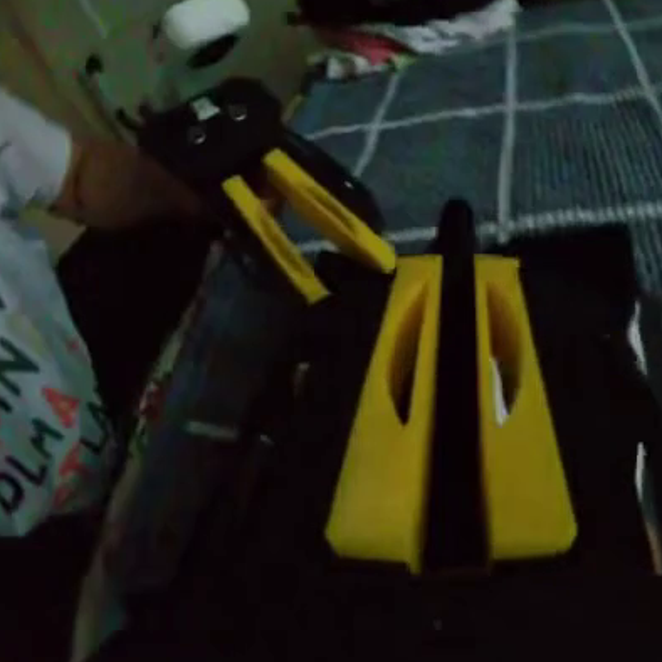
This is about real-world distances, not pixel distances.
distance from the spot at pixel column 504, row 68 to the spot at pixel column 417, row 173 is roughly 242 millimetres
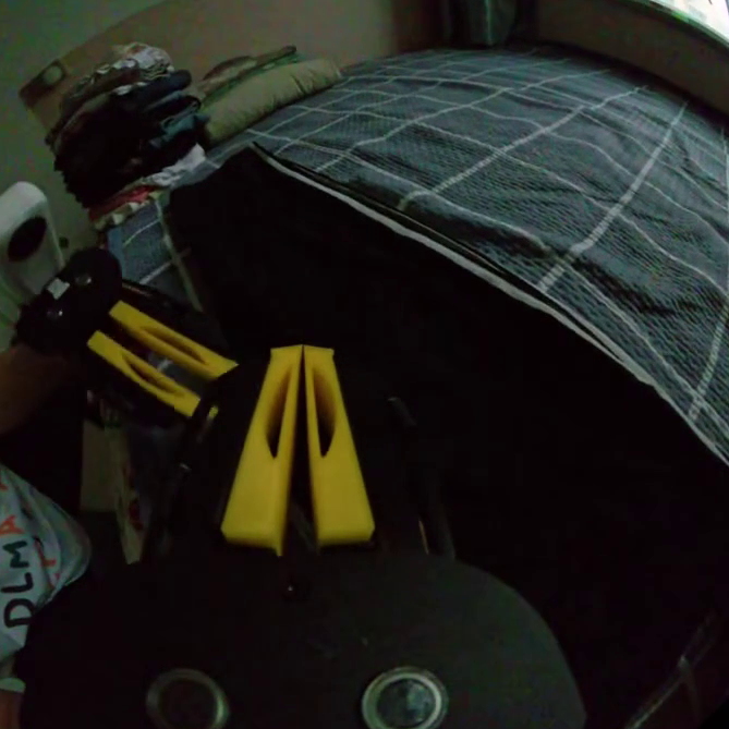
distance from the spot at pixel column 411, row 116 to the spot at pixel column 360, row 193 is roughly 353 millimetres
